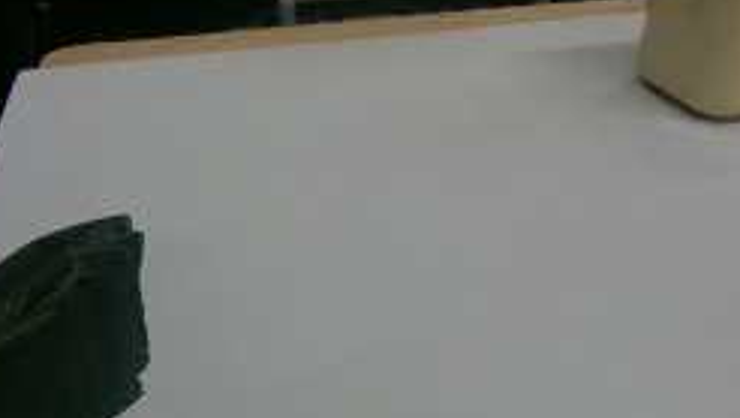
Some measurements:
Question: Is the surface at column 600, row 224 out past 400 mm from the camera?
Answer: no

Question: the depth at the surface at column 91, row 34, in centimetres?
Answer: 172.7

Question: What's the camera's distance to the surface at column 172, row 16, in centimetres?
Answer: 169.8

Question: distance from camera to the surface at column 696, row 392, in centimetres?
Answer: 20.3

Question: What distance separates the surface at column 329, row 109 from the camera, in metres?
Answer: 0.371

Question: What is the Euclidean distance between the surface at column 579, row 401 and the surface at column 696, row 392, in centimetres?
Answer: 3.9

